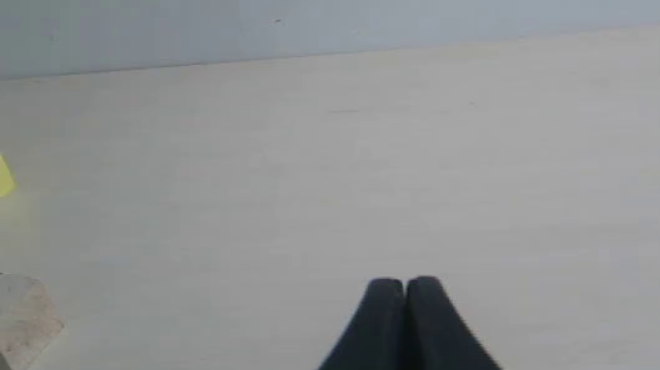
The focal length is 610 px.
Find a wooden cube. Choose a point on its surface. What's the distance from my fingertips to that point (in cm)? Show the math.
Where the fingertips would meet: at (405, 326), depth ~ 12.0 cm
Wooden cube: at (24, 324), depth ~ 34.2 cm
Ahead = object depth - fingertip depth = 34.2 - 12.0 = 22.2 cm
Right of the fingertips ~ -20.7 cm
Down from the fingertips ~ 6.1 cm
Distance = sqrt(ahead**2 + right**2 + down**2) = sqrt(22.2**2 + (-20.7)**2 + 6.1**2) = 31.0 cm
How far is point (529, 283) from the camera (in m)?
0.373
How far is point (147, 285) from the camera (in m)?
0.400
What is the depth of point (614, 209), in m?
0.425
